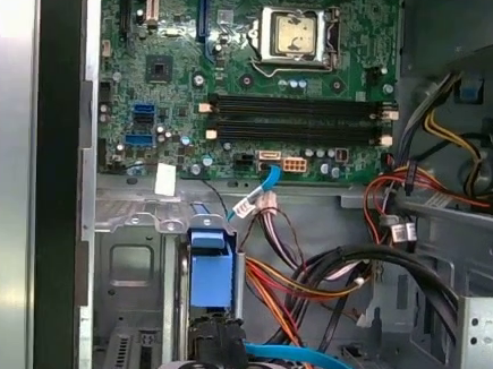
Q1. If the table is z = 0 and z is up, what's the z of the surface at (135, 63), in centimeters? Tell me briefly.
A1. Relative to the table, the height of the surface at (135, 63) is 2.0 centimeters.

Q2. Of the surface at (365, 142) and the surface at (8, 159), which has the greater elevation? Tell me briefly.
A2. Of the surface at (365, 142) and the surface at (8, 159), the surface at (365, 142) is higher.

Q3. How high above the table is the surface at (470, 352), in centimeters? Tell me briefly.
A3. The surface at (470, 352) is 16.9 centimeters above the table.

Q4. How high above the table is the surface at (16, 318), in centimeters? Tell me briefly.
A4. The surface at (16, 318) is 0.0 centimeters above the table.

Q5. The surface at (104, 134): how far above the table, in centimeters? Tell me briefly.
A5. Relative to the table, the height of the surface at (104, 134) is 2.0 centimeters.

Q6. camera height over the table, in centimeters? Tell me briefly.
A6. The lens's height over the table is 38.9 centimeters.

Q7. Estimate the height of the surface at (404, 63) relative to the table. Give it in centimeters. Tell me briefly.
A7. Relative to the table, the height of the surface at (404, 63) is 1.9 centimeters.

